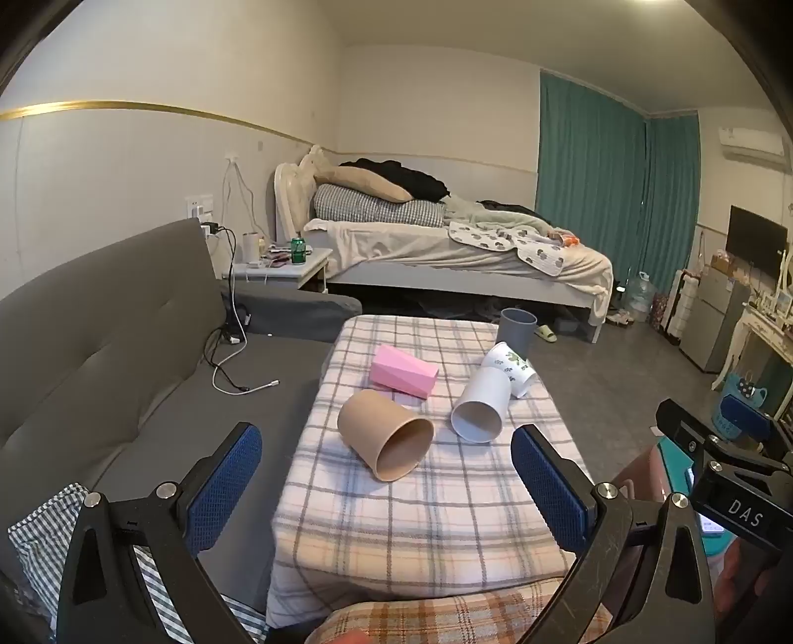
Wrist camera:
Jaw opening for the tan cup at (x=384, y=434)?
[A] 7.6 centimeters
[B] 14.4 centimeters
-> A
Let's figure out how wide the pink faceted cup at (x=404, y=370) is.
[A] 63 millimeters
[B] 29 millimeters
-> A
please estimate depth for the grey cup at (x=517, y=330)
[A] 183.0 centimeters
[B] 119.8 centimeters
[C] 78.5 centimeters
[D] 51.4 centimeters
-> D
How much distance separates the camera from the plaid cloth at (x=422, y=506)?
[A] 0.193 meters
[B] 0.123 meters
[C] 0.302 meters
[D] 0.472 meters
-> C
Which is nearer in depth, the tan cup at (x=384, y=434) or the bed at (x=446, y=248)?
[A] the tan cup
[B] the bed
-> A
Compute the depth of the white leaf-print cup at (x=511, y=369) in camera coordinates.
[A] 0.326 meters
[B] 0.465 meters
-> B
